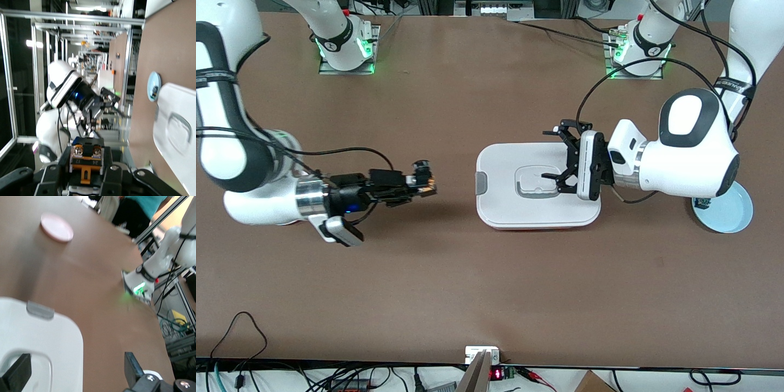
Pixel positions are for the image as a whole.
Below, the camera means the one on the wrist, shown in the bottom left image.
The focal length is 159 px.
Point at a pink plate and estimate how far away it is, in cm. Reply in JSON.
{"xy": [57, 227], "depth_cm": 87.7}
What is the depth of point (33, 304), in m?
0.361
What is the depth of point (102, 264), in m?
0.961
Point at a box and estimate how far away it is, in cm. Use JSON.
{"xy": [51, 330], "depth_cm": 35.2}
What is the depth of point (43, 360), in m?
0.309
